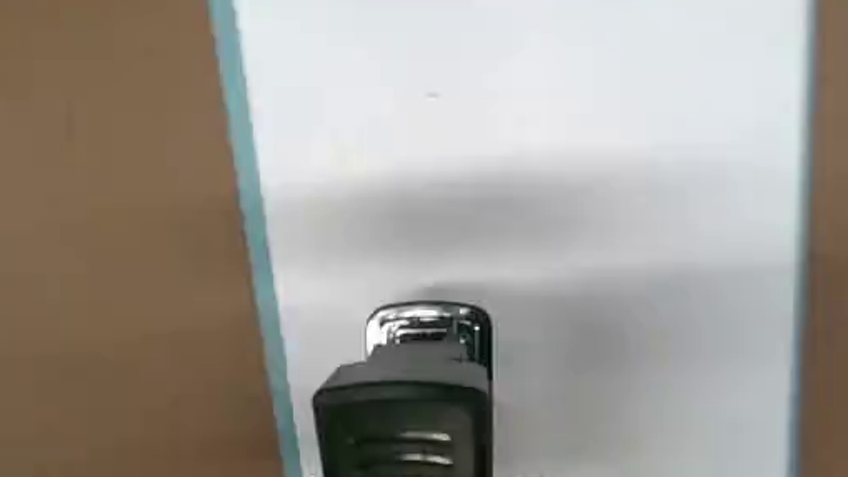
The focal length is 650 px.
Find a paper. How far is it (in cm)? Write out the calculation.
Pixel: (562, 150)
Edges: (249, 244), (803, 259)
Size in pixels = √((803 − 249)² + (259 − 244)²) = 554 px
Actual size ≈ 22.3 cm
Depth = focal length × actual size ÷ size in pixels = 650 × 22.3 ÷ 554 = 26.2 cm
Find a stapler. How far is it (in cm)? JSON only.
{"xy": [412, 467], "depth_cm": 11.1}
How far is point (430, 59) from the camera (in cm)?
24.1
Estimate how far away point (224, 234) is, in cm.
25.8
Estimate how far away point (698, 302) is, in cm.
26.3
